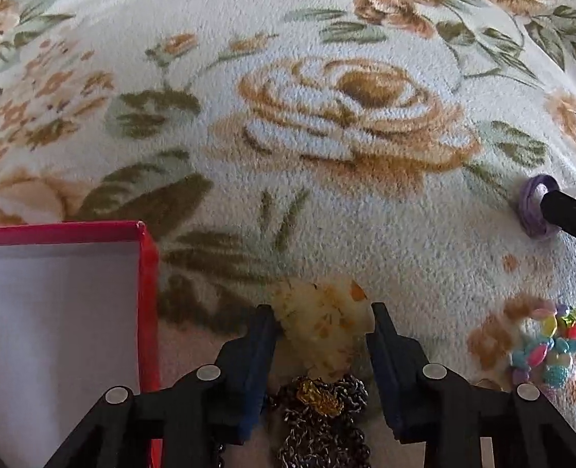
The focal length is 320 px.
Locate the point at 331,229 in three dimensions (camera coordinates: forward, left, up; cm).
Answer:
(14.3, -2.0, 0.2)

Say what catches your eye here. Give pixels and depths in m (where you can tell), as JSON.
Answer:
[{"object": "pale yellow stone-like pendant", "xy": [324, 328], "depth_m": 0.108}, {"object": "pastel bead bracelet", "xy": [548, 348]}, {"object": "red box", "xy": [144, 271], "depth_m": 0.111}, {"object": "dark bead-and-chain necklace", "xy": [316, 462]}, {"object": "floral blanket", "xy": [342, 35], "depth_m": 0.211}]

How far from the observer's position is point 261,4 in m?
0.222

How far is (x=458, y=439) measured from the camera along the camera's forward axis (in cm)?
4.9

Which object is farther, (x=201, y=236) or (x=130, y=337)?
(x=201, y=236)

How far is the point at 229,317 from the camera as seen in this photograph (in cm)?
12.7

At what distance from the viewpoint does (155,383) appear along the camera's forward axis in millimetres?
109

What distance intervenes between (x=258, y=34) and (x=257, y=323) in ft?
0.668

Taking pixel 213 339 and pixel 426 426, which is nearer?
pixel 426 426

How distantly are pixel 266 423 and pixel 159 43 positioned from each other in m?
0.248

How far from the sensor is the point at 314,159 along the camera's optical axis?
6.22 inches

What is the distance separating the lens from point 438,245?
14.2 cm

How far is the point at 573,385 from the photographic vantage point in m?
0.107

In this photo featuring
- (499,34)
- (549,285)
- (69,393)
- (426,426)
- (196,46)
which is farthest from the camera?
(499,34)

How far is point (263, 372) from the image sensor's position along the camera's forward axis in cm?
8.8

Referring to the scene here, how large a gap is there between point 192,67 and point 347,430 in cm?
21.9

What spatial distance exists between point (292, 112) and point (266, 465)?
0.568 ft

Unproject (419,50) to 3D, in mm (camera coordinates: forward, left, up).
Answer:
(217, -105, 153)
